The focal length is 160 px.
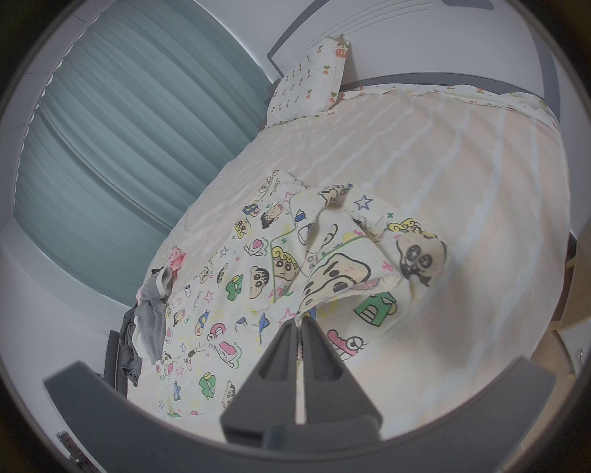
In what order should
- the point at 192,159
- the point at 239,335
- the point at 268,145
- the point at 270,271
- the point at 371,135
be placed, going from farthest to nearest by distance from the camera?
the point at 192,159 > the point at 268,145 > the point at 371,135 > the point at 270,271 > the point at 239,335

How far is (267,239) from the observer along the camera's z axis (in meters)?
0.29

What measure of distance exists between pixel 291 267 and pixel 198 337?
0.815ft

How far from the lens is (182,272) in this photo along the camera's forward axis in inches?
18.91

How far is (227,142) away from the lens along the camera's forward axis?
123.9 cm

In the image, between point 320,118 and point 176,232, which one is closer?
point 320,118

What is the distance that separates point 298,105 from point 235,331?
815 millimetres

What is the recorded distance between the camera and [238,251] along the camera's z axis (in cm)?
32.7

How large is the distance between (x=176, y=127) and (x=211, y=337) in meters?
1.57

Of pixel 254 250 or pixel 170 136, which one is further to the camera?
pixel 170 136

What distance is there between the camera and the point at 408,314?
118mm

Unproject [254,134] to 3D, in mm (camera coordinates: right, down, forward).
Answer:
(-394, -984, 1351)

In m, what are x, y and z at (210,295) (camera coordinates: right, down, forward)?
(-0.181, 0.125, 0.303)

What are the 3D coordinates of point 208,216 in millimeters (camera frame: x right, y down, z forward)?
(-361, -84, 608)

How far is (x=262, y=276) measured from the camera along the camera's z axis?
0.806ft

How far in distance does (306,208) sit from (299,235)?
0.04 metres

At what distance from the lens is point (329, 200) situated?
211 mm

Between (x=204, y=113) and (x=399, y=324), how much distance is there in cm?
167.3

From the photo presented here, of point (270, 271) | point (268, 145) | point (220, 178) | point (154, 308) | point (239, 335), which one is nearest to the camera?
point (239, 335)

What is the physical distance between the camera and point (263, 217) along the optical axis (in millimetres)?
333

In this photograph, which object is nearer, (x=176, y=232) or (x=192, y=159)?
(x=176, y=232)

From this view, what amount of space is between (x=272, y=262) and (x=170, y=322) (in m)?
0.40

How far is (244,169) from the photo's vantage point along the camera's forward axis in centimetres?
67.2
